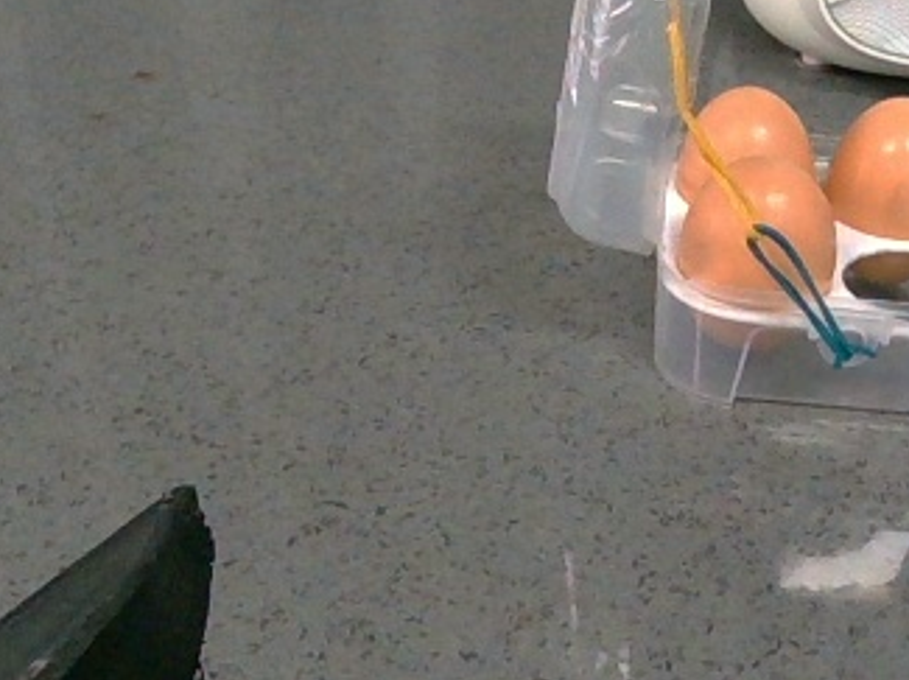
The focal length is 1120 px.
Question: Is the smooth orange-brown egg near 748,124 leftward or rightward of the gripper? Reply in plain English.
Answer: For alignment with the smooth orange-brown egg near 748,124, the direction of travel is right.

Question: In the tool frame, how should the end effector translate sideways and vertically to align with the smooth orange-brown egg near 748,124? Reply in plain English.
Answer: The in-plane displacement from the gripper axis to the smooth orange-brown egg near 748,124 amounts to 1.7 in right and 1.9 in down.

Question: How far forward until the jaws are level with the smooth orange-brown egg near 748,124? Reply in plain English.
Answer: Moving straight along its axis, the tool tip reaches the level of the smooth orange-brown egg near 748,124 after 8.9 in.

